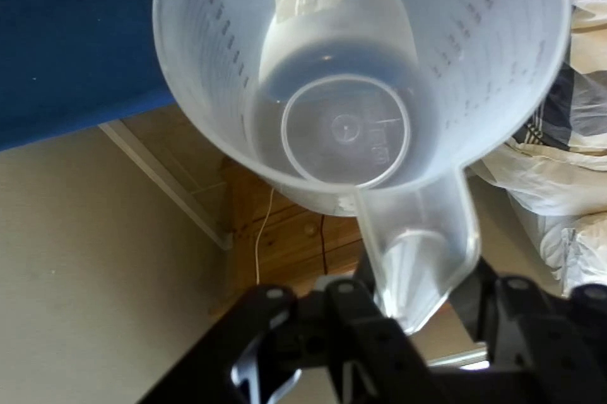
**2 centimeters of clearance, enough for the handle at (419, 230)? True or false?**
false

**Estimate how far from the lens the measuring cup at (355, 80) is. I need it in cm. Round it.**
Somewhere near 24 centimeters.

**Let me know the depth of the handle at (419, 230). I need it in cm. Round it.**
Approximately 15 centimeters.

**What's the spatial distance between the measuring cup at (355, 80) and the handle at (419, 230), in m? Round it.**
0.12 meters or so.

